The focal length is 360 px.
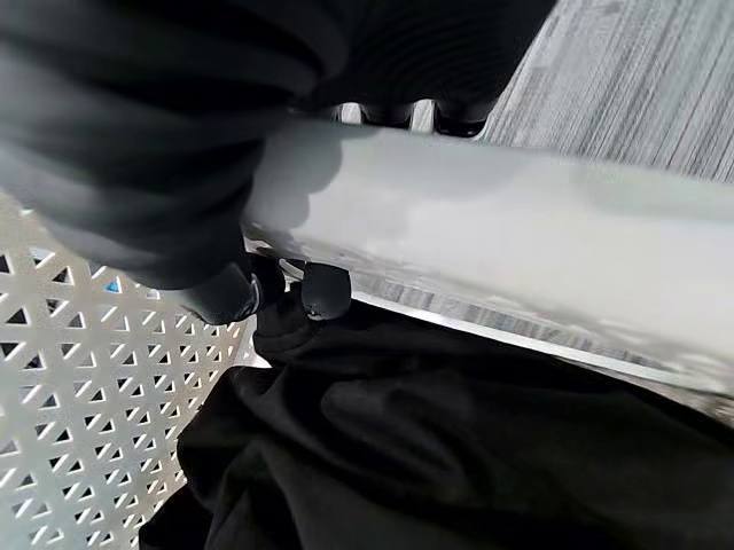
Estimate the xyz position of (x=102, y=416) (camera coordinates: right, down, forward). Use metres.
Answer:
(-0.126, 0.063, 0.186)

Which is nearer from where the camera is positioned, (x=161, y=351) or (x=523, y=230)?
(x=523, y=230)

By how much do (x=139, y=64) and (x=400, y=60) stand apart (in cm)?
4.8

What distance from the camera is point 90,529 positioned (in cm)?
19.7

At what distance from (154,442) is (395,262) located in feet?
0.679

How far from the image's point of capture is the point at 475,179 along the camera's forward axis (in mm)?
71

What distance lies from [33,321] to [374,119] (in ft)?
0.506

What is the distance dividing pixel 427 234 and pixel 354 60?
0.035 meters

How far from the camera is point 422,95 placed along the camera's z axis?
88 millimetres

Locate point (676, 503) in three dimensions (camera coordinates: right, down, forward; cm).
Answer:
(8.7, 5.6, 9.6)

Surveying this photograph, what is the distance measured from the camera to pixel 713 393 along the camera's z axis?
83mm

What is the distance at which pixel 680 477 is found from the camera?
0.099 m

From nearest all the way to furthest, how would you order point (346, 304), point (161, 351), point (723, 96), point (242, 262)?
point (242, 262) < point (346, 304) < point (161, 351) < point (723, 96)

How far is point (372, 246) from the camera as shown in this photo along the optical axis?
0.277 feet

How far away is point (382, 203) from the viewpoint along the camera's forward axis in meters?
0.079

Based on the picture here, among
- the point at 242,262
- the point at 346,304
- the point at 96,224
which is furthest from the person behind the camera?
the point at 346,304

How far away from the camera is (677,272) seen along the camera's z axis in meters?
0.061

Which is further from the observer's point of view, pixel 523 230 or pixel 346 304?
pixel 346 304

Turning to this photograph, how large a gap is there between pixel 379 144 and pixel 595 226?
4.5 centimetres

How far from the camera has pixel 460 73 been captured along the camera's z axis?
0.079 m

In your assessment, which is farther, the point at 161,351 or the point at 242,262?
the point at 161,351

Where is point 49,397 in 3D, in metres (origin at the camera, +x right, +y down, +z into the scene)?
(-0.133, 0.047, 0.161)

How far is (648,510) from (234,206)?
13.0 cm
